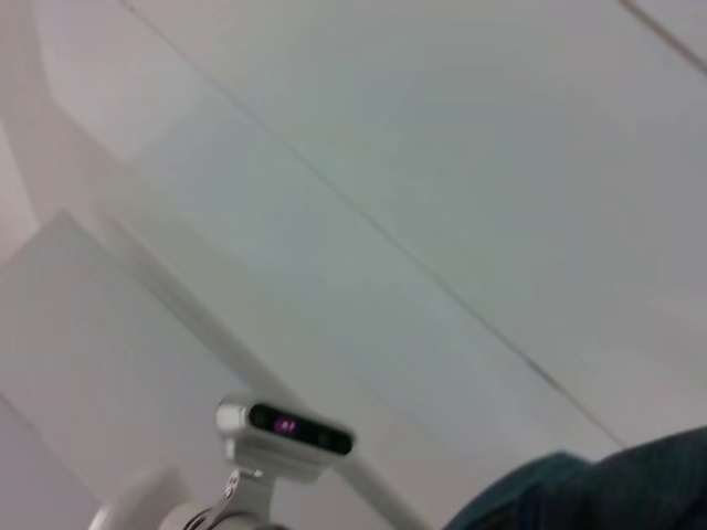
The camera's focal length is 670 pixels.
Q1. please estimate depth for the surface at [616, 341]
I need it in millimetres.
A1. It's 651 millimetres away.

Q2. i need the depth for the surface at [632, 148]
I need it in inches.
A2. 19.6 inches, roughly.

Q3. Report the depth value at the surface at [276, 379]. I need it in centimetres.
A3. 135.8 centimetres, roughly.

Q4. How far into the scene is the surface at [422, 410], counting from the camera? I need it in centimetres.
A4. 101.2 centimetres from the camera.

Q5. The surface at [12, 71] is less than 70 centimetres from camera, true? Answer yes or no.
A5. No.

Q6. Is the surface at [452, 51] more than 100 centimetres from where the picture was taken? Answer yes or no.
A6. No.

